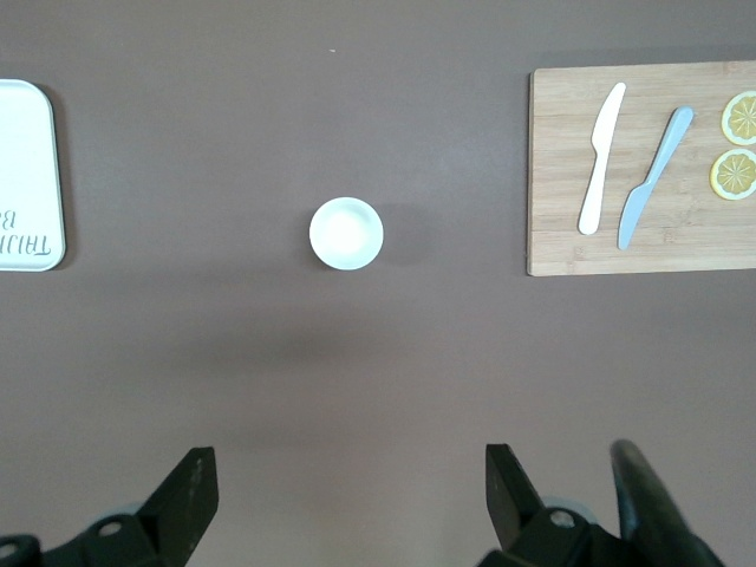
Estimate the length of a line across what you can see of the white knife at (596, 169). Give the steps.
Physical size: about 16.6 cm
Edge pixels: (584, 233), (613, 88)
Size in the image = sqrt((613 - 584)^2 + (233 - 88)^2) = 148 px
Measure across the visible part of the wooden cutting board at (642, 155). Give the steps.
Physical size: about 23.6 cm
Edge pixels: (642, 65), (642, 271)
Size in the image = 271 - 65 = 206 px
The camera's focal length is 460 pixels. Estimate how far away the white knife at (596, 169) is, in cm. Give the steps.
Depth = focal length * physical size / size in the image = 460 * 16.6 / 148 = 51.6 cm
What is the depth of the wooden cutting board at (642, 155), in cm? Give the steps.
Depth = focal length * physical size / size in the image = 460 * 23.6 / 206 = 52.7 cm
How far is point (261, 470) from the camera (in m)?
0.61
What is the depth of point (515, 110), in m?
0.53
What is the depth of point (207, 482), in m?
0.14
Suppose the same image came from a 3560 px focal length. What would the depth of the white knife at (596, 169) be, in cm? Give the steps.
Depth = focal length * physical size / size in the image = 3560 * 16.6 / 148 = 399.3 cm
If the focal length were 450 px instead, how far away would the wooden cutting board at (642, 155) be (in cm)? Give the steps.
Depth = focal length * physical size / size in the image = 450 * 23.6 / 206 = 51.6 cm
